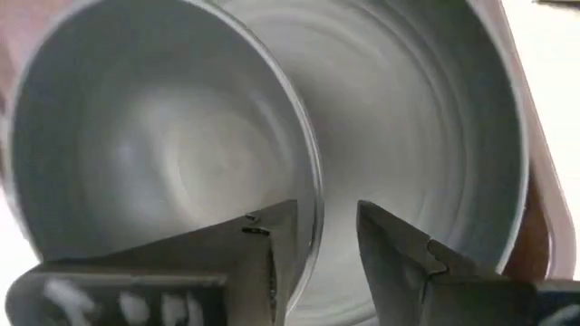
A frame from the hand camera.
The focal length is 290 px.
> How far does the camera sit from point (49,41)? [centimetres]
11.7
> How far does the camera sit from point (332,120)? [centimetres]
16.7
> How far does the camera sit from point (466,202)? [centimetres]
13.5
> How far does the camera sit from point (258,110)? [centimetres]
14.6
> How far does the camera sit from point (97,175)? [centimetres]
15.7
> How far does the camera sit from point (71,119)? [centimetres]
14.3
